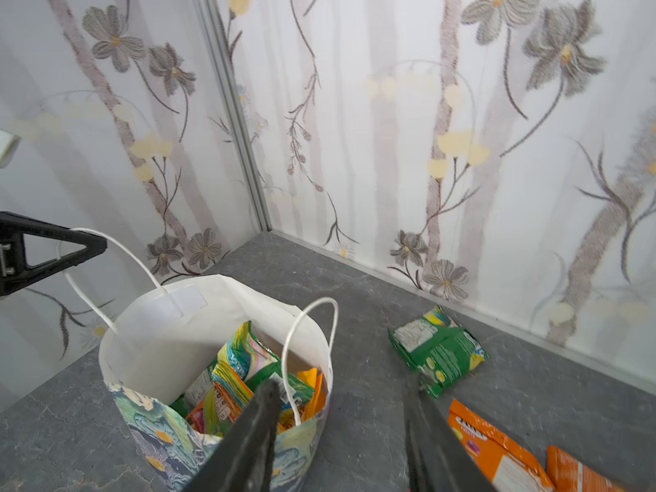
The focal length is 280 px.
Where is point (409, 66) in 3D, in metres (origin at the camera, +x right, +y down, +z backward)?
(0.141, -0.288, -0.460)

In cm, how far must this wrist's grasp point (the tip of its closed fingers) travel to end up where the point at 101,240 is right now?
32.9

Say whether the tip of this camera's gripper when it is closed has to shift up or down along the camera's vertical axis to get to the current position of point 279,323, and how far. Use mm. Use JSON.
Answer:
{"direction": "down", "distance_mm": 48}

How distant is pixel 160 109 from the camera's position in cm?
63.6

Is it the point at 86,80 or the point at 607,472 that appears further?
the point at 86,80

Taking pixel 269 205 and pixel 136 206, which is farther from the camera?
pixel 269 205

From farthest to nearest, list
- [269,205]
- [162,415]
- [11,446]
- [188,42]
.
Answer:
[269,205] → [188,42] → [11,446] → [162,415]

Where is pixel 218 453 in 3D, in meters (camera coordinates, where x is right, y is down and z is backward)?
(-0.025, 0.045, -0.067)

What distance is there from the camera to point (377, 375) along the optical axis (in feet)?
1.66

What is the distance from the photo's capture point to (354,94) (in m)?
0.55

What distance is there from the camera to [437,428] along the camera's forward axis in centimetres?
6.7

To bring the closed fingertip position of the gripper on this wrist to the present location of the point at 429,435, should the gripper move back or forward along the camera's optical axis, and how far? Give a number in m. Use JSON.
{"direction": "back", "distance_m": 0.030}

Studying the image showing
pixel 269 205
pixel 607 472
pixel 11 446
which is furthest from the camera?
pixel 269 205

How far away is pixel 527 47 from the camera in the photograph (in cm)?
36.0

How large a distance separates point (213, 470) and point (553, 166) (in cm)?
52.8

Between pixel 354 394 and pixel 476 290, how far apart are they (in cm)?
32.5

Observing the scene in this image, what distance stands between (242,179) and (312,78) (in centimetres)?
37.7

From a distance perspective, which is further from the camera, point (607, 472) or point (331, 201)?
point (331, 201)

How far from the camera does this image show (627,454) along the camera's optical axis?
37.6cm

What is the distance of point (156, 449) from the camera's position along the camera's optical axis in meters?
0.29

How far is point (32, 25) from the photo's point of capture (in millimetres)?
462

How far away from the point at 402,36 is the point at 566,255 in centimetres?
43.8

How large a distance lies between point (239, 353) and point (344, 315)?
0.29m

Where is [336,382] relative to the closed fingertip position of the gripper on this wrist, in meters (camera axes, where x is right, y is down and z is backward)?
(0.015, 0.181, -0.410)

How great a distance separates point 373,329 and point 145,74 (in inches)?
27.46

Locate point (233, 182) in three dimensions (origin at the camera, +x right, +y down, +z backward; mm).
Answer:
(-276, -178, -831)

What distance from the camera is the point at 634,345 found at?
44.7 cm
